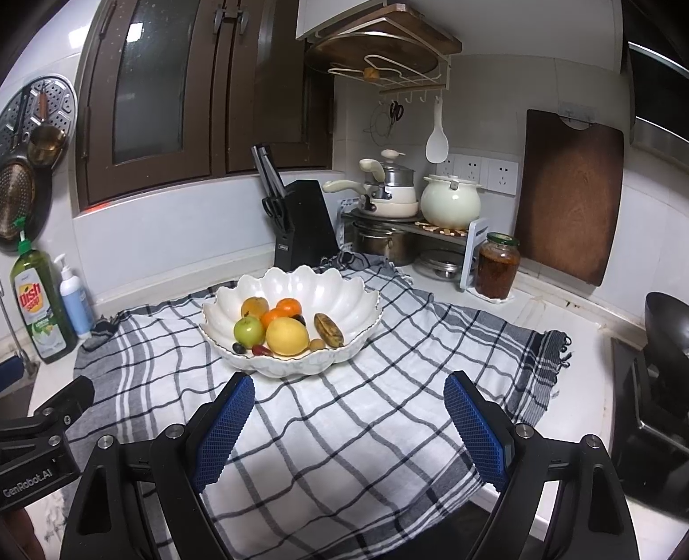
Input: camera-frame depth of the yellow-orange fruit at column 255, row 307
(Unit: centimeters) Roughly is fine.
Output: roughly 44 centimeters
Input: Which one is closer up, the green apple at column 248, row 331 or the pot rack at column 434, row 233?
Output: the green apple
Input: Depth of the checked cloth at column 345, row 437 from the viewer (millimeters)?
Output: roughly 267 millimeters
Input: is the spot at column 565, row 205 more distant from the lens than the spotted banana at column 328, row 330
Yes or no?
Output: yes
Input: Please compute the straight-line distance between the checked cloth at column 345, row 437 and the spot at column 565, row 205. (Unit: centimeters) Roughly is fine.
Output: roughly 67 centimeters
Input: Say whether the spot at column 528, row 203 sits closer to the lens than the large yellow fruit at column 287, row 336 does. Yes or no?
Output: no
